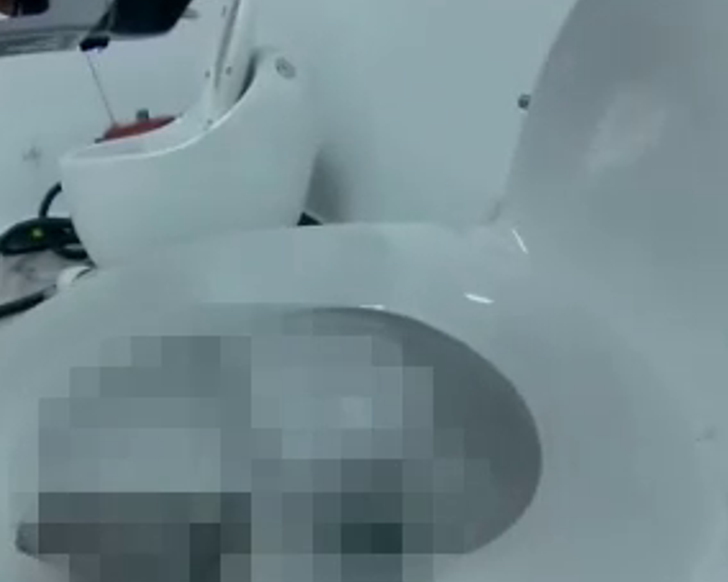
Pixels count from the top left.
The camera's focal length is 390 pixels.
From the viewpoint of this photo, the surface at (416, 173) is 108cm away.
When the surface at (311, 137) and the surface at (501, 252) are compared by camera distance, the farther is the surface at (311, 137).
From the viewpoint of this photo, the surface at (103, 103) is 134cm away.
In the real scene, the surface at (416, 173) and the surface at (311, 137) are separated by 27cm, point to point.
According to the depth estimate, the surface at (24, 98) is 116cm from the camera.
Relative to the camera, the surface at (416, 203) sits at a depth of 109cm.
